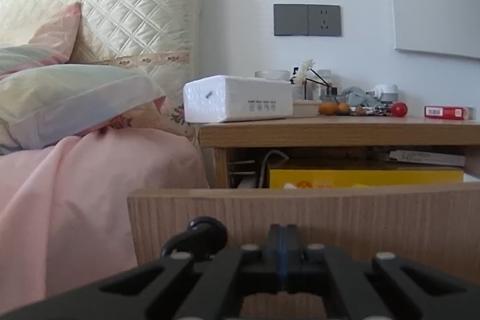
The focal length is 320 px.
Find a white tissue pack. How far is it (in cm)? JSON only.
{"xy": [218, 97], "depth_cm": 37.6}
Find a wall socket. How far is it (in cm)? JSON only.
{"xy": [323, 17], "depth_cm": 75.0}
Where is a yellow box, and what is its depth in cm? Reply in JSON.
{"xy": [297, 173], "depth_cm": 37.0}
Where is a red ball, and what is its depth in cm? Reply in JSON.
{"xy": [397, 109], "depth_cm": 57.0}
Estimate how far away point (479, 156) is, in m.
0.38
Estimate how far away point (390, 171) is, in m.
0.38
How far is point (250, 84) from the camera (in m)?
0.40
